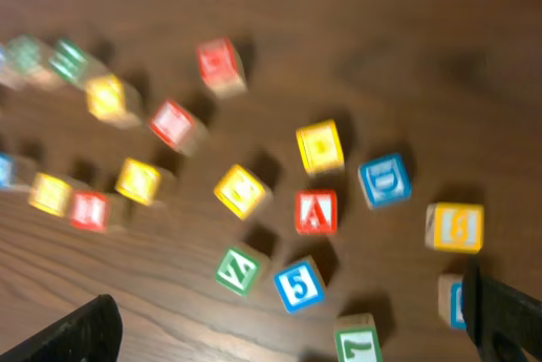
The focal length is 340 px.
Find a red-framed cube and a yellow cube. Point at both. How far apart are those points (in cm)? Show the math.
Red-framed cube: at (317, 210), depth: about 25.2 cm
Yellow cube: at (321, 151), depth: about 25.6 cm
Difference across the image: about 4.4 cm
Depth difference = 25.6 - 25.2 = 0.4 cm
Total distance = sqrt(difference across the image^2 + depth difference^2) = sqrt(4.4^2 + 0.4^2) = 4.4 cm
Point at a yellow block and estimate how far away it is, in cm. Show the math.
Pixel: (137, 184)
Edges: (132, 198), (145, 164)
Size in the image = sqrt((145 - 132)^2 + (198 - 164)^2) = 36 px
True size: about 3.1 cm
Distance = focal length * true size / size in the image = 340 * 3.1 / 36 = 29.3 cm
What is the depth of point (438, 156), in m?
0.269
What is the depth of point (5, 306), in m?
0.334
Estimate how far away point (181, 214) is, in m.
0.306
